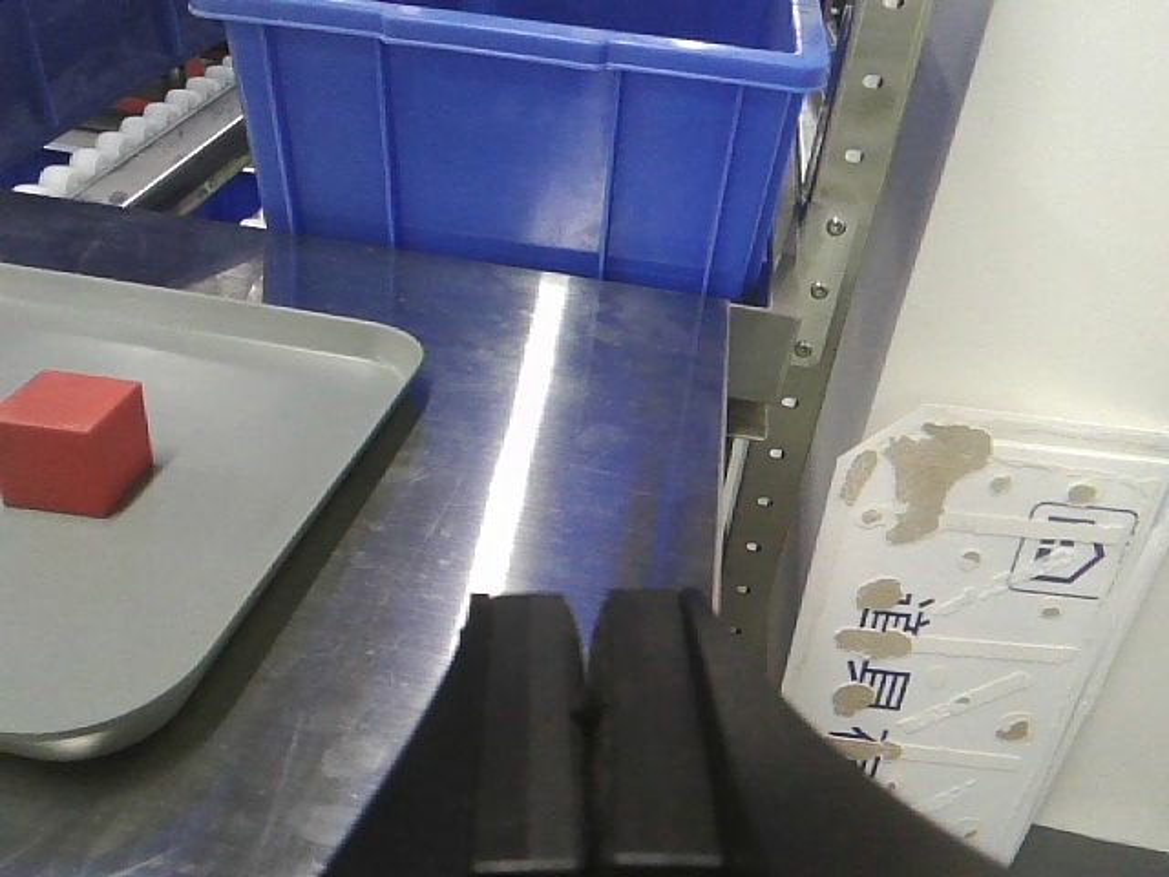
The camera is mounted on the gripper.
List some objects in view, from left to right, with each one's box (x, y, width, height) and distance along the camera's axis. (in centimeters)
red cube: [0, 369, 153, 148], 30.1 cm
gray tray: [0, 265, 422, 495], 38.3 cm
blue plastic bin: [0, 0, 223, 168], 70.5 cm
blue plastic bin: [192, 0, 637, 298], 50.1 cm
white panel: [784, 407, 385, 455], 84.1 cm

